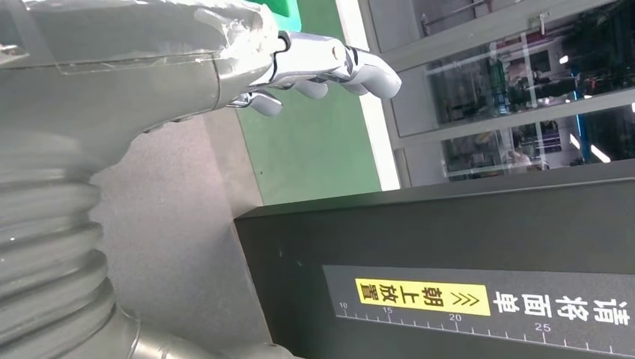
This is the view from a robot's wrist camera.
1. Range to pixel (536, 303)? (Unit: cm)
approx. 17.8 cm
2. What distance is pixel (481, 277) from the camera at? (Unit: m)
approx. 0.191 m
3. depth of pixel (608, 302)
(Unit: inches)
approx. 6.3 in
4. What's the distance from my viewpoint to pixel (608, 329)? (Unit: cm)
approx. 16.3 cm
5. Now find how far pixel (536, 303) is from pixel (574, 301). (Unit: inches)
approx. 0.7 in
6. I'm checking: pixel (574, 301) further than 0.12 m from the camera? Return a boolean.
true
